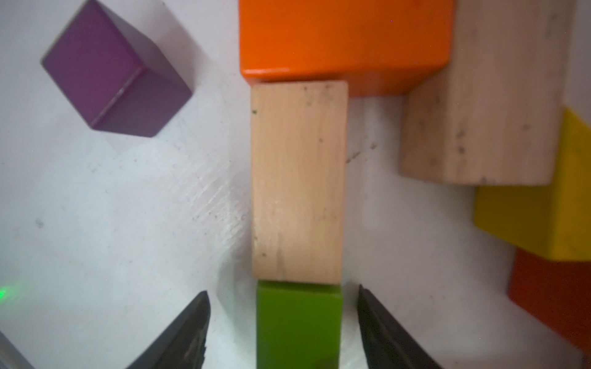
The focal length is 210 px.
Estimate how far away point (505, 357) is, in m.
0.092
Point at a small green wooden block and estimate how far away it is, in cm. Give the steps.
Position in the image: (298, 309)
Edge pixels: (257, 324), (340, 326)
Apparent size = √((340 - 257)² + (326 - 324)²) = 83 px
Real size ≈ 2.8 cm
Distance from the camera = focal length · real size / apparent size = 210 · 2.8 / 83 = 7.1 cm
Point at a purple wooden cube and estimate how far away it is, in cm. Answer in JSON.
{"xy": [114, 74], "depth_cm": 6.9}
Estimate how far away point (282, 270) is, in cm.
6.9
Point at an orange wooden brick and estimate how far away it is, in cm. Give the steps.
Position in the image: (378, 44)
Edge pixels: (240, 48), (449, 48)
Apparent size = 449 - 240 = 209 px
Real size ≈ 5.9 cm
Distance from the camera = focal length · real size / apparent size = 210 · 5.9 / 209 = 5.9 cm
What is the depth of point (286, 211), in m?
0.067
